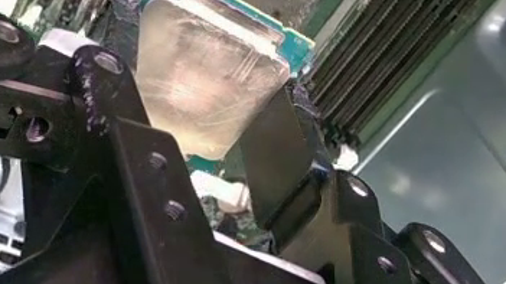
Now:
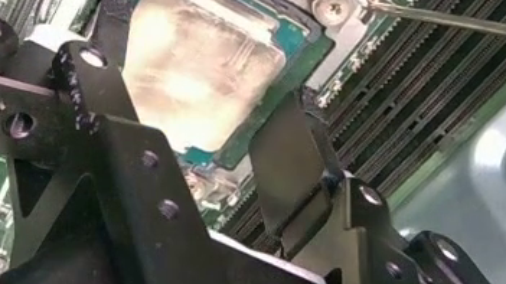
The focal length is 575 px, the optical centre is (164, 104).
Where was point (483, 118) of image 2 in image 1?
[485, 5]
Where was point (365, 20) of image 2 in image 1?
out of view
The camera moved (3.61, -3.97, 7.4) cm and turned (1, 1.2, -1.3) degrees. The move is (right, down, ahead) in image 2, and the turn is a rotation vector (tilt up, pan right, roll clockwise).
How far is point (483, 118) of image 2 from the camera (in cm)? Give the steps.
In image 1: (485, 5)
Lens distortion: small
With the camera's turn undone = (485, 5) rotated by (-1, -1.2, 1.3) degrees = (471, 23)
Disparity in y = 23 − 118 = -95 px
Pixels from centre = 23 − 104 = -81 px
Depth = (focal length × move down − pixels from centre × move ahead) ÷ disparity = (575 × (-3.97) − (-81) × 7.4) ÷ (-95) = (-2282.75 − (-599.4)) ÷ (-95) = -1683.35 ÷ (-95) = 17.7 cm
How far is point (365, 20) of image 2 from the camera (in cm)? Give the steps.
In image 1: out of view, so can't triangulate
Estimated depth ≈ 15.0 cm
